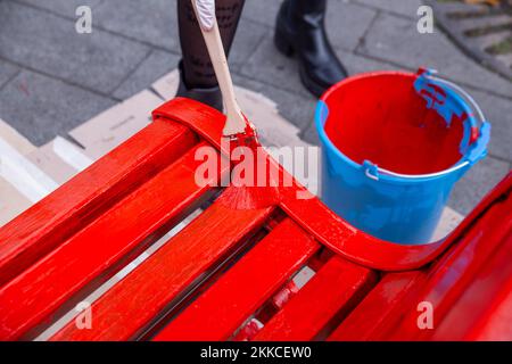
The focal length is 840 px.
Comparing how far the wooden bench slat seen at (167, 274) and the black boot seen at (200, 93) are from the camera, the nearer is the wooden bench slat.
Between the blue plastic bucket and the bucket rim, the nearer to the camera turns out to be the bucket rim.
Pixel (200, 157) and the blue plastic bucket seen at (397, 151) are 0.6m apart.
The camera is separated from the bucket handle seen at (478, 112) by 1.5m.
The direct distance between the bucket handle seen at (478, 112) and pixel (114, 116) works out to 0.8m.
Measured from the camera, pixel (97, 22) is 2.2m away.
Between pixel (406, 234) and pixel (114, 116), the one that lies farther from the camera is pixel (114, 116).
